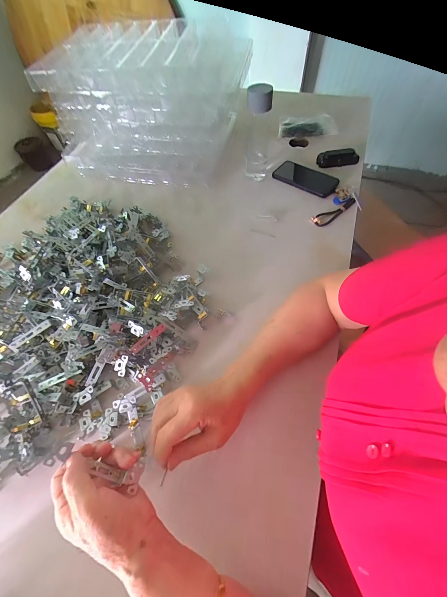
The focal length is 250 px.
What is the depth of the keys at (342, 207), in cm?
59.9
